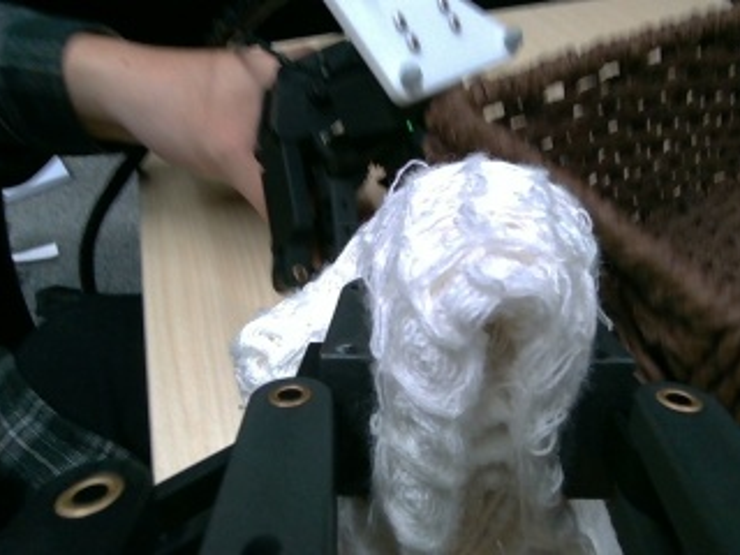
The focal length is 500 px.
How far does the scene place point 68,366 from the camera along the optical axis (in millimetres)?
287

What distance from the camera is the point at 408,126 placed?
0.664 ft

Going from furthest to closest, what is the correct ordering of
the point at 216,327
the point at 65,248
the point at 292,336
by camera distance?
the point at 65,248 > the point at 216,327 > the point at 292,336

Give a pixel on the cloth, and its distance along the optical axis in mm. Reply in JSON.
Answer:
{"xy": [482, 253], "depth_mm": 69}

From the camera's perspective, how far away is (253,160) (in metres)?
0.22

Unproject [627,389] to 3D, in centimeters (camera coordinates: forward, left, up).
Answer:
(7.2, -3.8, -1.7)

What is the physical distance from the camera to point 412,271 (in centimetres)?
7.2

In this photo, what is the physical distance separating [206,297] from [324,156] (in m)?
0.10

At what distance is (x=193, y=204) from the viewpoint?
306 millimetres

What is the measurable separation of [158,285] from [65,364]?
7.9 centimetres

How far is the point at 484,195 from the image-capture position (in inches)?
3.05

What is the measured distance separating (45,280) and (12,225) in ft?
0.85

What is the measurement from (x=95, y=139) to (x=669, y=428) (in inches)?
11.88

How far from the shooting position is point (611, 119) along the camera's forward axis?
0.19 meters

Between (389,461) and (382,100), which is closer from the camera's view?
(389,461)

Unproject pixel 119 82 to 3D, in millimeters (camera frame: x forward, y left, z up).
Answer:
(244, 118, 92)

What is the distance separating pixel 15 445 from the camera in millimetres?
262

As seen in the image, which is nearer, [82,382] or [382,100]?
[382,100]
